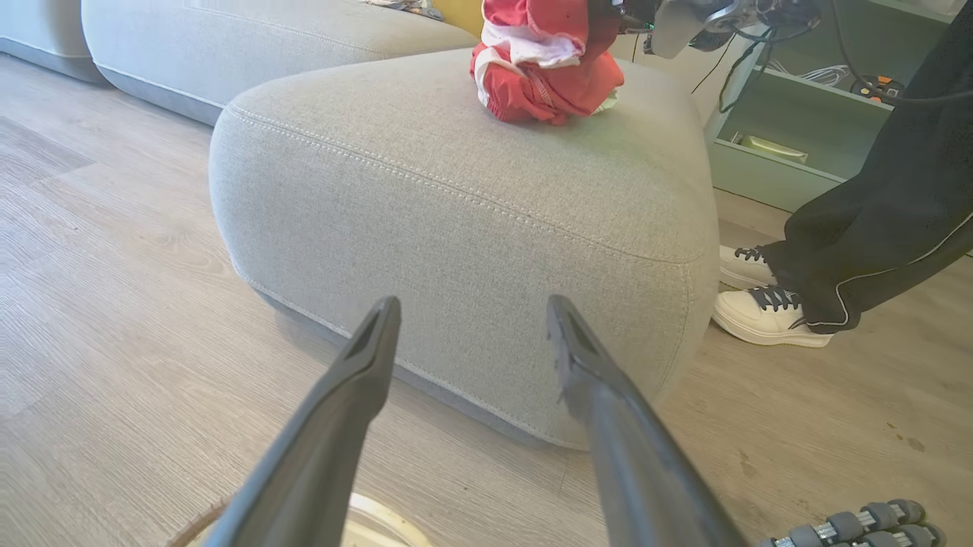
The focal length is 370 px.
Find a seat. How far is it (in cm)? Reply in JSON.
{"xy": [455, 197], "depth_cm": 31.5}
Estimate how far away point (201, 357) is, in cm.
51.5
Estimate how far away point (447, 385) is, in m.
0.408
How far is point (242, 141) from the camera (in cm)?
38.0
